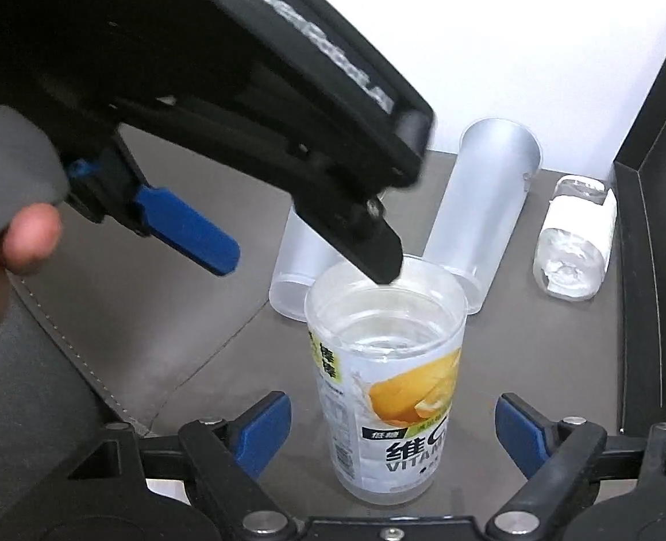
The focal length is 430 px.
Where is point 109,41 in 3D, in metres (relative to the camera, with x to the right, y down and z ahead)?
(-0.052, -0.052, 0.078)

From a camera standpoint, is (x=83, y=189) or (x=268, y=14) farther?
(x=83, y=189)

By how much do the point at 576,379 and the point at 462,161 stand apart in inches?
8.66

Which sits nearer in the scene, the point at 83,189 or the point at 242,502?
the point at 242,502

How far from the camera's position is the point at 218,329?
1.093 ft

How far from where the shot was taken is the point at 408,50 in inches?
18.30

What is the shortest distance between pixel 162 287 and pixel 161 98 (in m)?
0.26

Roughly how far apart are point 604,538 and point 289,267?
0.972ft

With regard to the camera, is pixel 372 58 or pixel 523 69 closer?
pixel 372 58

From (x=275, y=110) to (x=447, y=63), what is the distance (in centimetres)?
44.9

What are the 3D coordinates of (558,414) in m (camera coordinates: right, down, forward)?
(0.151, 0.097, 0.250)

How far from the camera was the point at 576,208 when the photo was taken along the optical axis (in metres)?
0.32

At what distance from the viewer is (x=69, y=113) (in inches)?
4.41

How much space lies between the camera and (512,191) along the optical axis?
0.35 metres

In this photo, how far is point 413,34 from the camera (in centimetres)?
44.7

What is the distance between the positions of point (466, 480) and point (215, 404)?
0.576 feet

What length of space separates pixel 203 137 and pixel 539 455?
0.11 metres

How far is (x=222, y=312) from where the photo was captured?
13.57 inches

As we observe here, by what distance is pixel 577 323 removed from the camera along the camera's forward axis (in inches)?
11.87

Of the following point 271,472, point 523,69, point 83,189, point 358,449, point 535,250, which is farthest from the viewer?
point 523,69

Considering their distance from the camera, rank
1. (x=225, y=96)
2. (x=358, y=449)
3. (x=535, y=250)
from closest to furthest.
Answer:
(x=225, y=96) → (x=358, y=449) → (x=535, y=250)

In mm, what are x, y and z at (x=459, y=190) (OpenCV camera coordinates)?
(108, -70, 355)

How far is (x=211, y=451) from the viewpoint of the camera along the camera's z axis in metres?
0.08
